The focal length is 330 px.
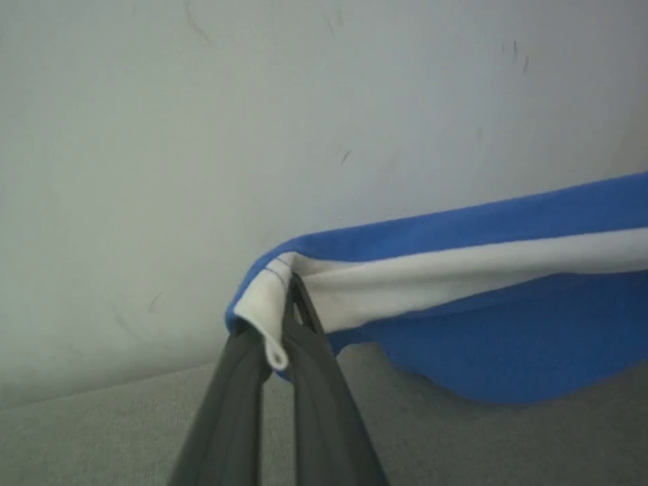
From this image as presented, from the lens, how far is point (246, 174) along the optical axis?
276 millimetres

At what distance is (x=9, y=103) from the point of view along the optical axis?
0.194 metres

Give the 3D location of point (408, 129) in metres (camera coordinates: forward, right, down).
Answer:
(0.299, 0.073, -0.100)

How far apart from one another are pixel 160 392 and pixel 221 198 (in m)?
0.164

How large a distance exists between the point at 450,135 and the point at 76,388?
493 mm

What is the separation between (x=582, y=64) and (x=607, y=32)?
32mm

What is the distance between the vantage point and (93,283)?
292mm

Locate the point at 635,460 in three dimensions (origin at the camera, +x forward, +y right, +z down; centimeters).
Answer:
(20.2, 18.2, 12.7)

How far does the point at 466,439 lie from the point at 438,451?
0.84 inches

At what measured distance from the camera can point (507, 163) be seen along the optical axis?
14.06 inches

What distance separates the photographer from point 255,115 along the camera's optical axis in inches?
9.86

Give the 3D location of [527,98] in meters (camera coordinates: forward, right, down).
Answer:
(0.318, 0.188, -0.134)

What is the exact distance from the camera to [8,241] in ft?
0.802

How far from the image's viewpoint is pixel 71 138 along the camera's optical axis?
0.218m

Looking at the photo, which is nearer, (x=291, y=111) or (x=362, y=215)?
(x=291, y=111)

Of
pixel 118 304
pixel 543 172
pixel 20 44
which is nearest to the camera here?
pixel 20 44

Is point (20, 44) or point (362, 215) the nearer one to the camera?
point (20, 44)

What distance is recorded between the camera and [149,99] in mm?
221

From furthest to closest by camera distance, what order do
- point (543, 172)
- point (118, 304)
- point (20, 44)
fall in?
point (543, 172) → point (118, 304) → point (20, 44)

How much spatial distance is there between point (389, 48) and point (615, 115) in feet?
0.922

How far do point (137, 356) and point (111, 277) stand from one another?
118mm

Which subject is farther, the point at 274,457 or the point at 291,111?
the point at 291,111

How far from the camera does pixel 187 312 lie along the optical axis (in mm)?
346
